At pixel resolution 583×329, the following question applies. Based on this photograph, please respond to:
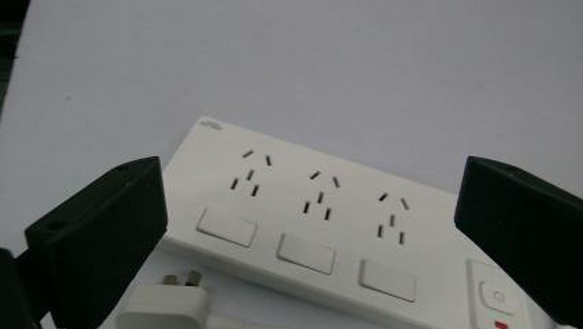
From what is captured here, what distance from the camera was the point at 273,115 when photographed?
245 millimetres

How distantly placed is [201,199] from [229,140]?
1.78 inches

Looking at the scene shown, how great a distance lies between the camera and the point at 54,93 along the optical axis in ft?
0.752

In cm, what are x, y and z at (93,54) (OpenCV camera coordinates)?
(-17.1, -9.5, 25.8)

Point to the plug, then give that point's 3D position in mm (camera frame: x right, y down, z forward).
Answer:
[166,306], at (-52, 59, 125)

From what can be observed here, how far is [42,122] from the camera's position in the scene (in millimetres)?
213

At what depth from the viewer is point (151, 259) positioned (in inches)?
6.71

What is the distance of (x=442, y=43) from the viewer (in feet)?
1.115

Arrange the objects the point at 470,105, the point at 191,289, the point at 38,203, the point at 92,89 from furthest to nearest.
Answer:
the point at 470,105, the point at 92,89, the point at 38,203, the point at 191,289

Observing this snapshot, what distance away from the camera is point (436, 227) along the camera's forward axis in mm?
178

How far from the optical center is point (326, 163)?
194mm

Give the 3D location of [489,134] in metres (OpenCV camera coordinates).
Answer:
(0.175, -0.026, 0.264)

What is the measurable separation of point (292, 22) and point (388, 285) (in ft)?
0.907

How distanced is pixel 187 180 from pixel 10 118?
0.494 ft

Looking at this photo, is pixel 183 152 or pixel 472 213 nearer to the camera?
pixel 472 213

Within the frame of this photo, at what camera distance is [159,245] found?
0.538 feet

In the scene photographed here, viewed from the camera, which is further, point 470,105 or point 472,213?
point 470,105

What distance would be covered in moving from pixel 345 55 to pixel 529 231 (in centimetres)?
26.1
